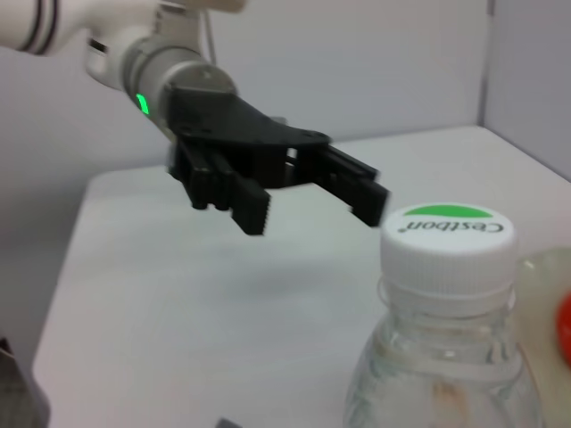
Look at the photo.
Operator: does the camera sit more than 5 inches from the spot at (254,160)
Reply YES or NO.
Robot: YES
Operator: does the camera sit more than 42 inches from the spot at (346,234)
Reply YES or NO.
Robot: NO
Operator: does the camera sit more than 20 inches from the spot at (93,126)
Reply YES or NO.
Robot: YES
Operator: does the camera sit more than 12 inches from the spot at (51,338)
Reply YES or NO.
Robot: YES
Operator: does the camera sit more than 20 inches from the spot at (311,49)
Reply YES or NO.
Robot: YES
